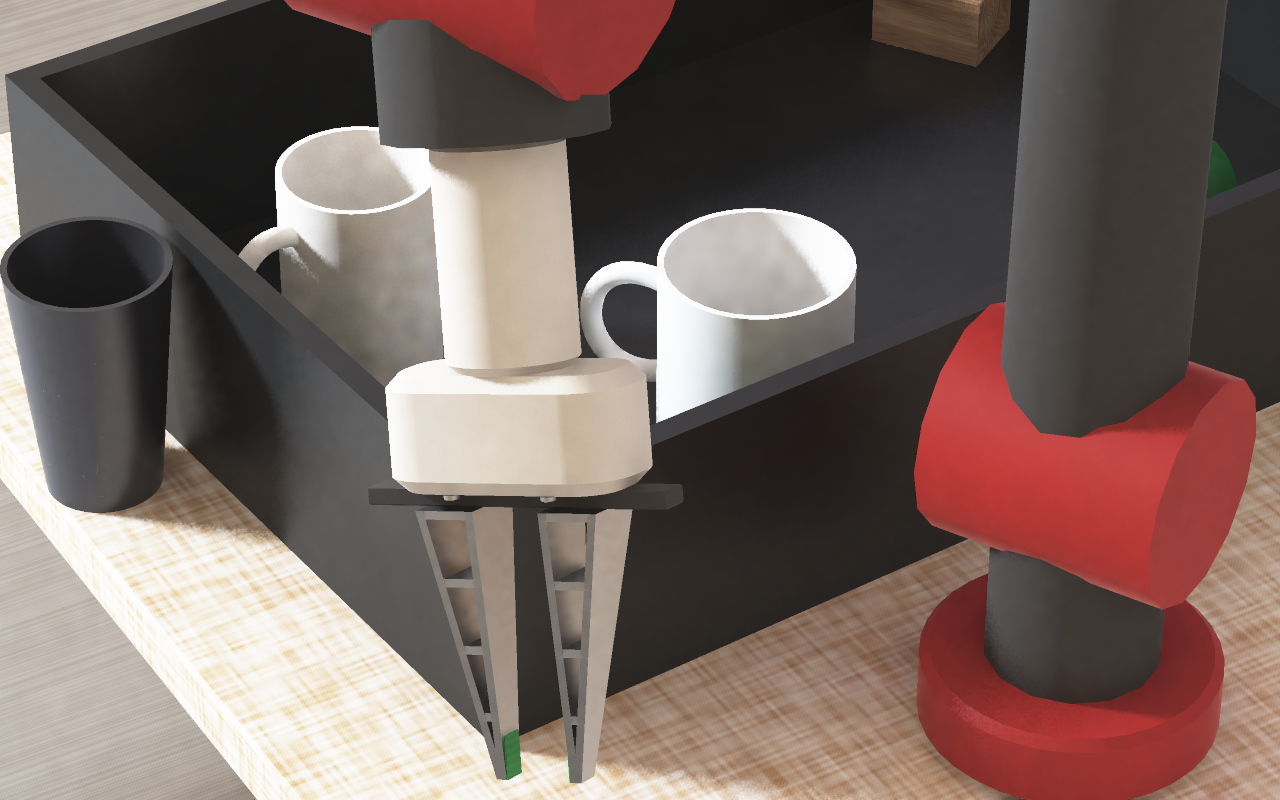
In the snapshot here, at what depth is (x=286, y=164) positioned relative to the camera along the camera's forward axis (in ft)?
6.496

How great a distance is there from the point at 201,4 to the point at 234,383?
760 millimetres

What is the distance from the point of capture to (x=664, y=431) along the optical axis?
1788mm

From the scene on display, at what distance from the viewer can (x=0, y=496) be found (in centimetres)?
274.4

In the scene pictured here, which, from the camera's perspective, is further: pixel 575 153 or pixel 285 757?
pixel 575 153

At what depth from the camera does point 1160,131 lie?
163.4cm

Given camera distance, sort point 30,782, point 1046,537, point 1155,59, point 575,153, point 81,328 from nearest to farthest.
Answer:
point 1155,59 < point 1046,537 < point 81,328 < point 575,153 < point 30,782

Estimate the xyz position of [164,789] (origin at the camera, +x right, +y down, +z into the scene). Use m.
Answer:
(-0.315, 0.258, 2.944)

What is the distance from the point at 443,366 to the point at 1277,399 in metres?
0.695

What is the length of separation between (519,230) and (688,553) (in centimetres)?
47.3

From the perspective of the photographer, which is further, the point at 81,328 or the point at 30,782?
the point at 30,782

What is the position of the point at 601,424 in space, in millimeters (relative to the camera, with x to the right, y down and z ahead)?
(-12, 8, 1370)

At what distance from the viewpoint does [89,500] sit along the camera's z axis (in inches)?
76.33

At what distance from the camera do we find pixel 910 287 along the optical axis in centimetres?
208.1

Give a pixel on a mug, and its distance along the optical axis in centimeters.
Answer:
[734,282], 199.5 centimeters

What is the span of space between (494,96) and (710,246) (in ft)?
2.084

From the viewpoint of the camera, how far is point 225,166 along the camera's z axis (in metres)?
2.099

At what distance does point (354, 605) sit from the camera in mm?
1884
